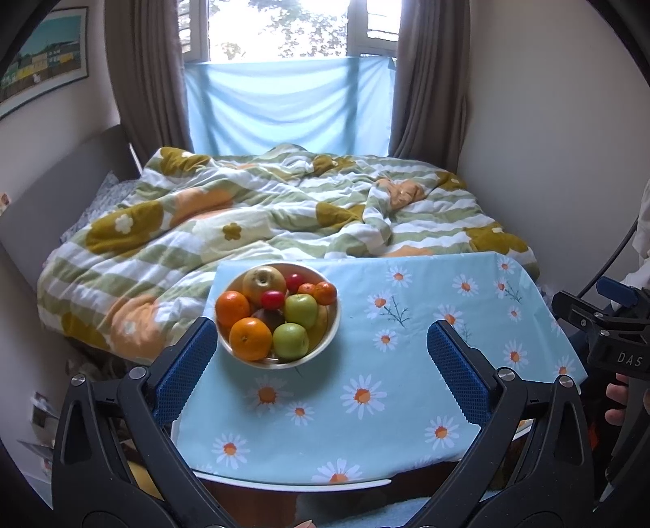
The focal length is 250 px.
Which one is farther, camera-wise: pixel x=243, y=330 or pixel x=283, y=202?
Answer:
pixel x=283, y=202
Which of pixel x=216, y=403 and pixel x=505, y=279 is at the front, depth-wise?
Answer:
pixel x=216, y=403
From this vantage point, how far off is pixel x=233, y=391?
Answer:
around 30.0 cm
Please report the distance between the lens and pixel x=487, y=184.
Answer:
around 109.2 cm
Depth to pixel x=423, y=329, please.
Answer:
around 38.1 cm
